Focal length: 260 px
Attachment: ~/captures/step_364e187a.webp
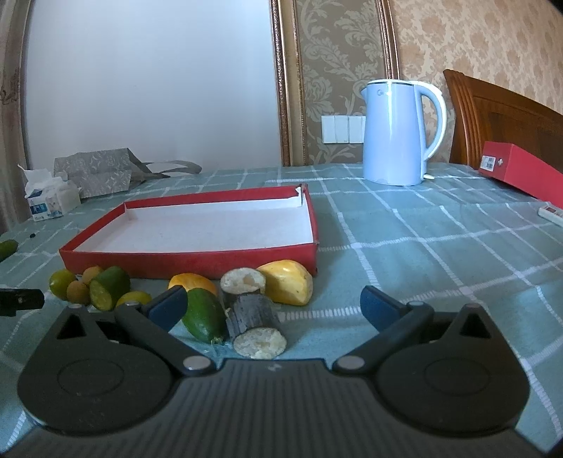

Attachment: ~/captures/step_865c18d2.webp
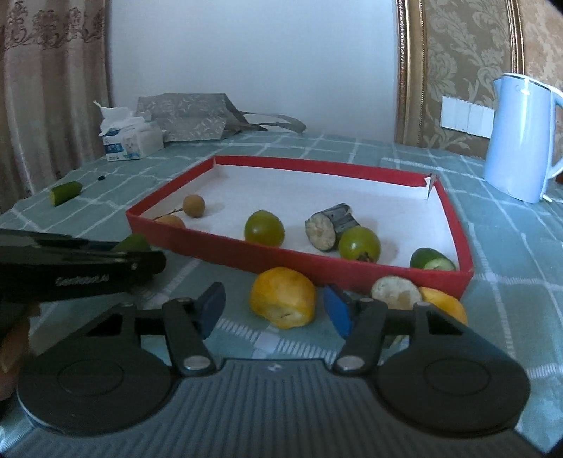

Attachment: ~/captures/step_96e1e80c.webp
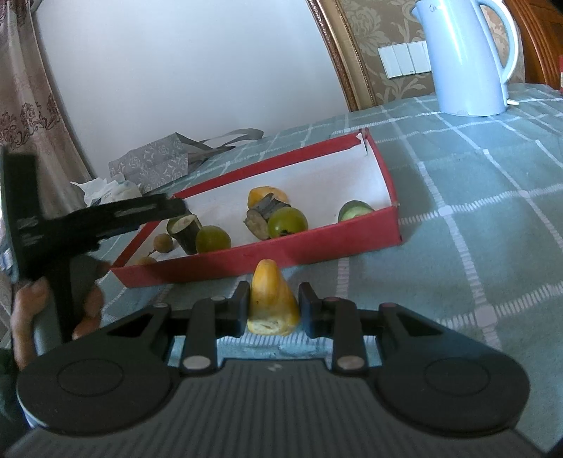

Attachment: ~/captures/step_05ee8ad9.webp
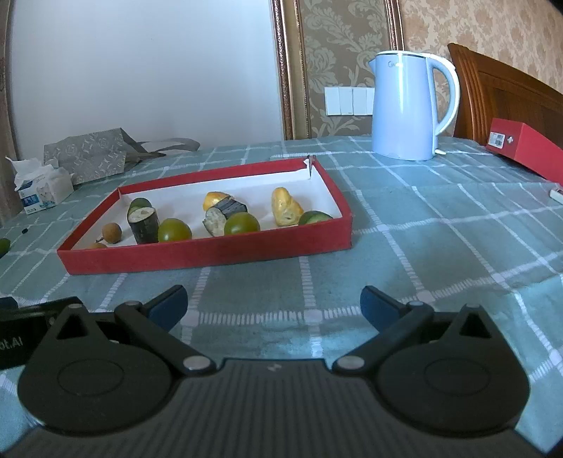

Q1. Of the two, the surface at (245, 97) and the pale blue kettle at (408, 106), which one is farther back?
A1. surface at (245, 97)

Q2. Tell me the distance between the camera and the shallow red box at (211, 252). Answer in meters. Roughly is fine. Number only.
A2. 0.22

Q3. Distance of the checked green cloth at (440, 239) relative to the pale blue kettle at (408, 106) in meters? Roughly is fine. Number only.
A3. 0.34

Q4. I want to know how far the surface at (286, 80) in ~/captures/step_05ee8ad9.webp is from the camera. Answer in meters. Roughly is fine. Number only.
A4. 0.67

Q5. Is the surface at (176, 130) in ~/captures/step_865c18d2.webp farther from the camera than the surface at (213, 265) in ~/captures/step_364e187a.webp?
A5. Yes

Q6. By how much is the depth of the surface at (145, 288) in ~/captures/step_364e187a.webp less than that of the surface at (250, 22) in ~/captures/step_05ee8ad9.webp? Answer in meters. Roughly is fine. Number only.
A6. 0.42

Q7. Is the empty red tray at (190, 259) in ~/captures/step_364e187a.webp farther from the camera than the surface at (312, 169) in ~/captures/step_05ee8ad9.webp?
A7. No

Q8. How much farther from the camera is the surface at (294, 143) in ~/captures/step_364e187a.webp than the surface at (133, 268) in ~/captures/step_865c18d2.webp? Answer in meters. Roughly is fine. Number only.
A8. 0.63

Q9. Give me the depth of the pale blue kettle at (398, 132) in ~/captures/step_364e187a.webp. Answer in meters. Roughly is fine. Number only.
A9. 0.49

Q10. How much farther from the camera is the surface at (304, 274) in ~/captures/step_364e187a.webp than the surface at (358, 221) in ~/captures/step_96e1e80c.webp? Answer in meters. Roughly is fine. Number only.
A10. 0.03

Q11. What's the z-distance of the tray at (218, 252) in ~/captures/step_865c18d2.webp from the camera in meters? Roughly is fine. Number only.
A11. 0.21

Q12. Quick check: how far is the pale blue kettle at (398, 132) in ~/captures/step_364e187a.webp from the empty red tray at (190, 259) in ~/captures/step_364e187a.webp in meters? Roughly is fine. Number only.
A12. 0.48

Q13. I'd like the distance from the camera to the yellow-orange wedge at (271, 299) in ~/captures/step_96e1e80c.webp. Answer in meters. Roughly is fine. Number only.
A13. 0.12

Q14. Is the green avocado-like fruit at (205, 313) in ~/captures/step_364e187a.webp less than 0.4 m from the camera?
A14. Yes

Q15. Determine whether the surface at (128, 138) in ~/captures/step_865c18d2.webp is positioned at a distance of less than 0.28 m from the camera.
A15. No

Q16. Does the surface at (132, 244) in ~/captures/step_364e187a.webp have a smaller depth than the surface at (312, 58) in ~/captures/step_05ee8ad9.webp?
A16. Yes

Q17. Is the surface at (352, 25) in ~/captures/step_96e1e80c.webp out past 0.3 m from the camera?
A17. Yes

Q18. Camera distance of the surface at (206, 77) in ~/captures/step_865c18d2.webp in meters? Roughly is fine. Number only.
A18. 0.83

